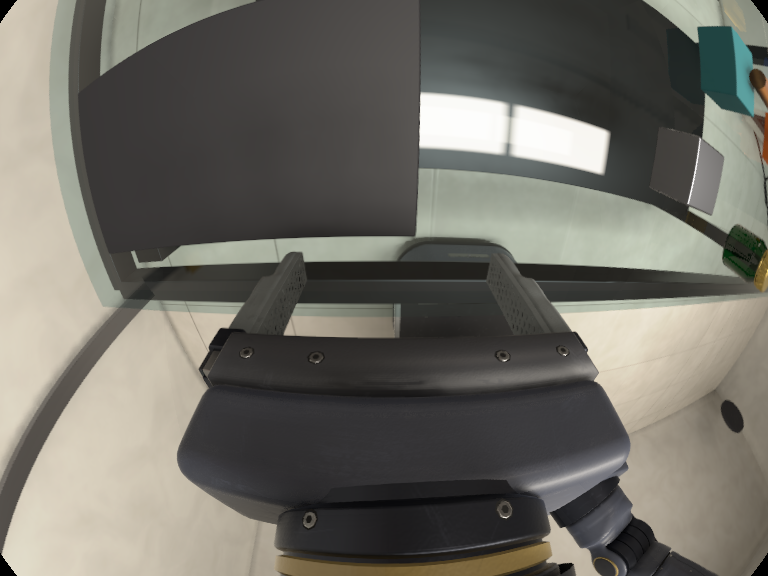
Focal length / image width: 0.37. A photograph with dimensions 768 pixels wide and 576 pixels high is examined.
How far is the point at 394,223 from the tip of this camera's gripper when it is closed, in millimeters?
33

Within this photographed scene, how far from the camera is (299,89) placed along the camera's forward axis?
0.132m

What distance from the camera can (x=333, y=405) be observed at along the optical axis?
0.190ft

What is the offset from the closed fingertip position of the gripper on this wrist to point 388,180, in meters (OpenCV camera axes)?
(-0.005, -0.053, 0.001)

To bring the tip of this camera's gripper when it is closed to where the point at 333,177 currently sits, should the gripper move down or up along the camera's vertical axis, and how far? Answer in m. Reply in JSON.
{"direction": "up", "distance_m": 0.056}

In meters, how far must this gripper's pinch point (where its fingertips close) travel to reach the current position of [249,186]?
0.112

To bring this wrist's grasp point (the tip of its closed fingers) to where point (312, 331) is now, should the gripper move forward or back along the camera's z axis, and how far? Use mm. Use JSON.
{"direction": "forward", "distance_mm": 1117}

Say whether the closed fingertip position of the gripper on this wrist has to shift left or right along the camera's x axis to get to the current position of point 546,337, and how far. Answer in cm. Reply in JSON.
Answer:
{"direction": "right", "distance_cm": 4.2}

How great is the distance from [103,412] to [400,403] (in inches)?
58.28

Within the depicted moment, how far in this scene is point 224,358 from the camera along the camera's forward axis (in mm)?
69

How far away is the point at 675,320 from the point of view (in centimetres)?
129.6

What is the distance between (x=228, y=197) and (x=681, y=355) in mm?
3348

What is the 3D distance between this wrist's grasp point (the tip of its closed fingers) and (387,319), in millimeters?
1085

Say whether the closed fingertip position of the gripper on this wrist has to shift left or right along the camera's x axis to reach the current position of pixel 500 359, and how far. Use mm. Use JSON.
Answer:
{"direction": "right", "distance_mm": 23}

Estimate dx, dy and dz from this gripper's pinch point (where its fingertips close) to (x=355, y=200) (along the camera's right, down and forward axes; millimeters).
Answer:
(-26, -42, 8)

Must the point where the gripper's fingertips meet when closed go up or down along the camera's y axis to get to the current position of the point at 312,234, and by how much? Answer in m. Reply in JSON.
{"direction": "up", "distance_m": 0.023}

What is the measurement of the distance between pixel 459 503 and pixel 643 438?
4585 mm

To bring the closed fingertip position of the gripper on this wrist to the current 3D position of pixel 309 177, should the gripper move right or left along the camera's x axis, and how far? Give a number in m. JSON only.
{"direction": "left", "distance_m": 0.055}

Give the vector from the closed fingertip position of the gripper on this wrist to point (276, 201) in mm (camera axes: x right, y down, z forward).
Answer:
(-79, -44, 7)

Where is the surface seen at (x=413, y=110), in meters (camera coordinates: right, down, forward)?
(0.017, -0.103, 0.140)
